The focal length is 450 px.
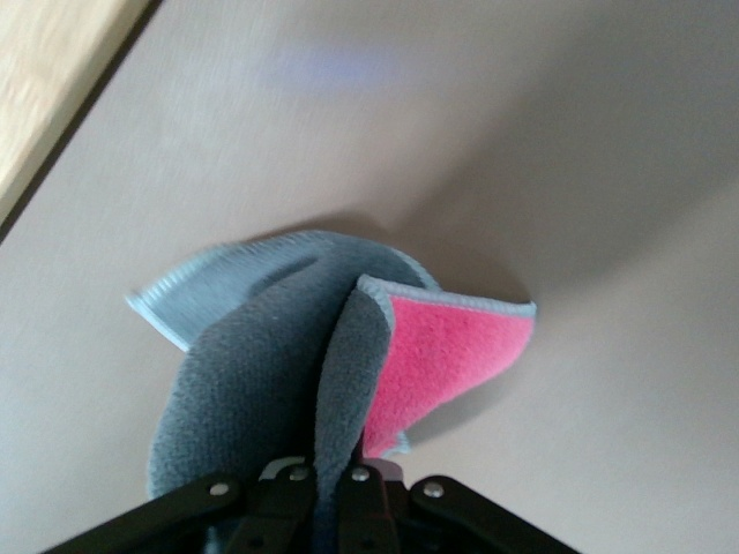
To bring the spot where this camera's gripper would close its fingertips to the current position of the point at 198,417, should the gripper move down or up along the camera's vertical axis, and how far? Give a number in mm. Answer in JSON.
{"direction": "up", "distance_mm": 19}

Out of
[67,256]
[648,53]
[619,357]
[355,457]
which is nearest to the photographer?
[355,457]

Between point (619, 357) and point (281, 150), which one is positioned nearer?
point (281, 150)

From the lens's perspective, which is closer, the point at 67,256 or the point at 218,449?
the point at 218,449

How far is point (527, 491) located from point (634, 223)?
16.1 cm

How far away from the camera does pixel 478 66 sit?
0.498 ft

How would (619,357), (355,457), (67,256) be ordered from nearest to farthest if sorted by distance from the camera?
(355,457)
(67,256)
(619,357)

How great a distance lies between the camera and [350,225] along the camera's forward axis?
17.8 centimetres

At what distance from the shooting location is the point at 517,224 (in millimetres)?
178

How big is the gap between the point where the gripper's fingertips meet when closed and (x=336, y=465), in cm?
4.7

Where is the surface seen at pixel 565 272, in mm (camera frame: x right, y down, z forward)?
(81, -2, 188)

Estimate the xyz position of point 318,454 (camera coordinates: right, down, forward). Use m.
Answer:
(-0.015, 0.047, 0.119)

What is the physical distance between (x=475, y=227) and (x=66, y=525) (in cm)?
29.4

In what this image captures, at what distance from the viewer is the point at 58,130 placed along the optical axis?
0.518ft

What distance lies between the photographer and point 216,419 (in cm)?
13.1

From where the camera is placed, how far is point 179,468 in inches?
5.02

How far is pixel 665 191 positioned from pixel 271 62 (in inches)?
6.09

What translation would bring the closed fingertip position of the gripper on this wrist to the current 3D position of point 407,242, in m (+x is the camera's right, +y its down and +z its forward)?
(0.025, -0.074, 0.018)

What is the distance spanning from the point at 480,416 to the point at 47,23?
231 millimetres

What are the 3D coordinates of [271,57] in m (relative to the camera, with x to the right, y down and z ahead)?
(-0.034, -0.075, 0.150)

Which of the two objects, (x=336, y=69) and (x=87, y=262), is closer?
(x=336, y=69)

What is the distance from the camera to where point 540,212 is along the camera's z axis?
176 millimetres

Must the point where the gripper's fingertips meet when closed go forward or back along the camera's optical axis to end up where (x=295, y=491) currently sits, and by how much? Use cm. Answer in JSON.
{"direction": "back", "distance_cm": 5.4}

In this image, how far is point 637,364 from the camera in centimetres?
21.1

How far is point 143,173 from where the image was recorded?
169 mm

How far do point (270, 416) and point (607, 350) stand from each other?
15.6 centimetres

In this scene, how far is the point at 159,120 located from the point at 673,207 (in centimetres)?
19.8
